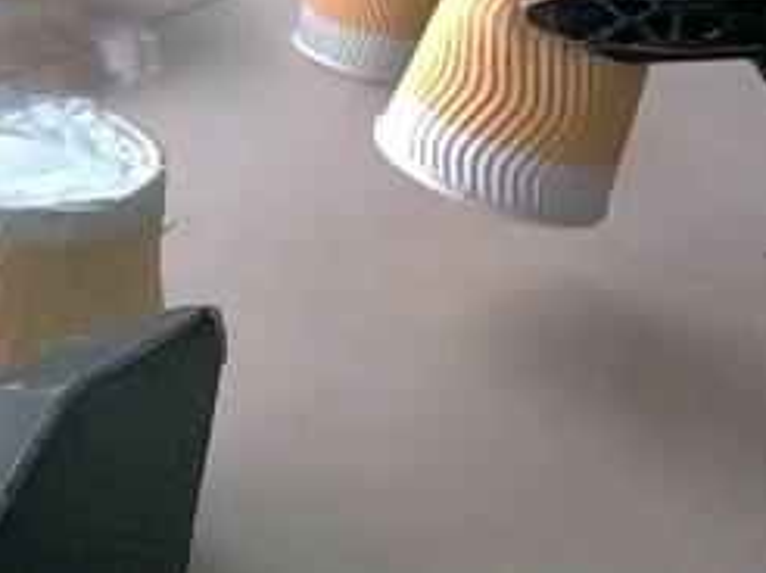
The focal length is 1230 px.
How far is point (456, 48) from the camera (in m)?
0.344
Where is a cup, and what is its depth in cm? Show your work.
Pixel: (515, 123)
Endpoints: (437, 14), (644, 83)
Apparent span = √((644 - 437)² + (83 - 14)²) = 218 px
True span ≈ 6.2 cm
Depth = focal length × true span / apparent span = 1230 × 6.2 / 218 = 35.0 cm
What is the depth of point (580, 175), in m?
0.350
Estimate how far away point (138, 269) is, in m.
0.211
